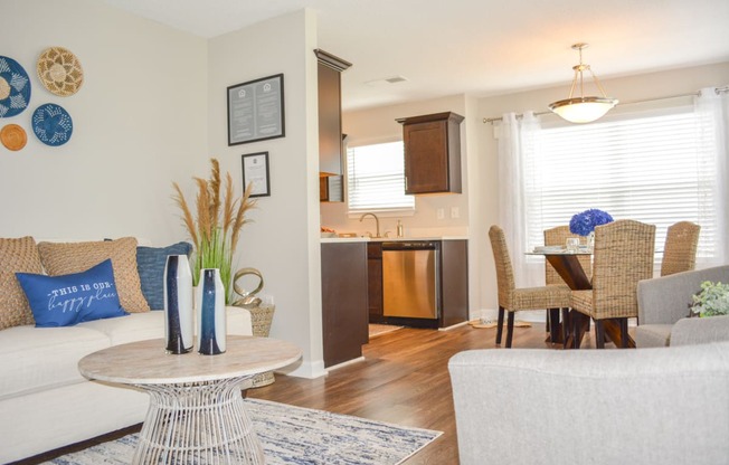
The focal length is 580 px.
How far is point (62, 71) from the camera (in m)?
3.473
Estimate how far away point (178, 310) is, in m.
2.010
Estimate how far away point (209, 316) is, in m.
1.980
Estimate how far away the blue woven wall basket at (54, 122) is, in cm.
342.0
